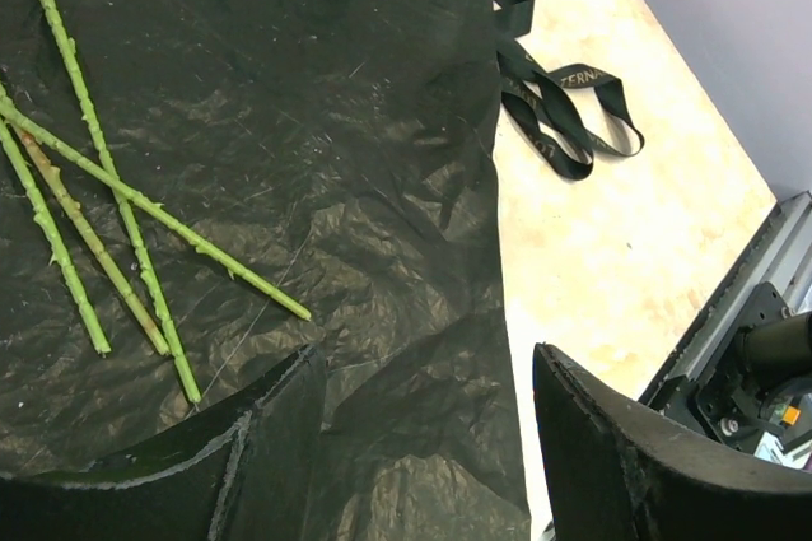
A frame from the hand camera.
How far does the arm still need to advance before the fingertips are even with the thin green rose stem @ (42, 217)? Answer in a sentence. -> Measured along the approach axis, the fingertips are short of the thin green rose stem @ (42, 217) by 0.092 metres.
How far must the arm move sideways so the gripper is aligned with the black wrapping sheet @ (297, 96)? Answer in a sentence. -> Measured sideways from the fingers, the position of the black wrapping sheet is 0.077 metres left.
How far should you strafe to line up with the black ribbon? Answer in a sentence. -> Relative to the jaws, the side-to-side position of the black ribbon is 0.093 metres right.
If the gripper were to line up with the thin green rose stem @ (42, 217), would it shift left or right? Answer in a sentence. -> With respect to the fingers, the thin green rose stem @ (42, 217) is located on the left.
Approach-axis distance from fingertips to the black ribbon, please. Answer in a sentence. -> The forward distance from the fingertips along the gripper's pointing direction to the black ribbon is 0.312 metres.
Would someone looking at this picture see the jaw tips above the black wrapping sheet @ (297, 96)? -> No.
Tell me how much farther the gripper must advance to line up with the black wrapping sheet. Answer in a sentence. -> Counting only the direction the gripper points, the black wrapping sheet is ahead of the jaw tips by 0.211 metres.
